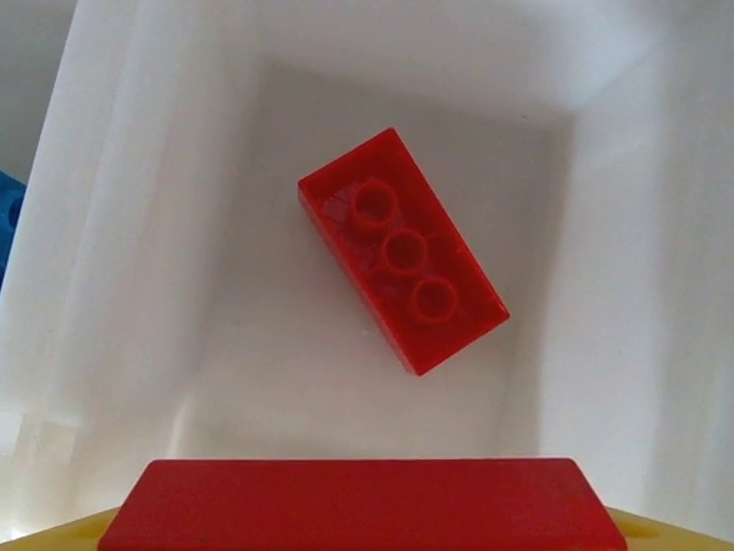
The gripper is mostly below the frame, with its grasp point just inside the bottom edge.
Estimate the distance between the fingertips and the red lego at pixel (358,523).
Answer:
0.027 meters.
